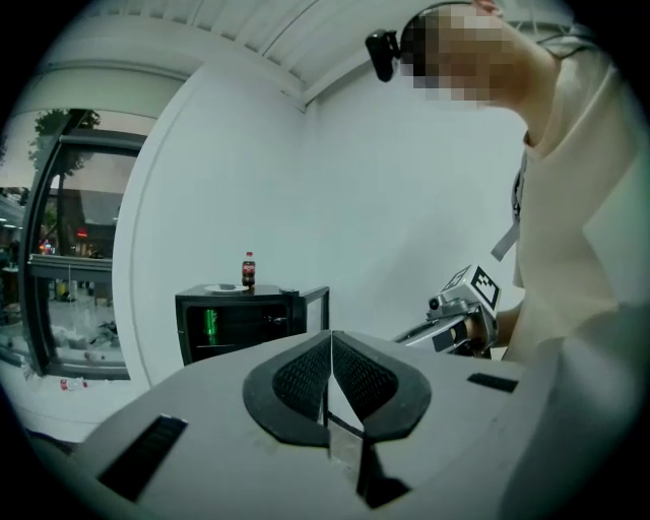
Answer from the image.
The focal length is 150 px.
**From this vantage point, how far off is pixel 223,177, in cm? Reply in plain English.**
Seen from the camera, pixel 223,177 lies at a depth of 69.4 cm.

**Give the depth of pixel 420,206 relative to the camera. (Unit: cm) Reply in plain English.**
From the lens, pixel 420,206 is about 57.4 cm away.

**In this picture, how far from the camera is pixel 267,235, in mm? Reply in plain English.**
From where the picture was taken, pixel 267,235 is about 874 mm away.

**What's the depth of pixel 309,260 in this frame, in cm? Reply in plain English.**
From where the picture was taken, pixel 309,260 is about 96.3 cm away.

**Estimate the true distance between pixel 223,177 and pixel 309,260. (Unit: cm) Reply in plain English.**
Taking depth into account, pixel 223,177 and pixel 309,260 are 70.3 cm apart.

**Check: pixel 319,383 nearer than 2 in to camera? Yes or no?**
No

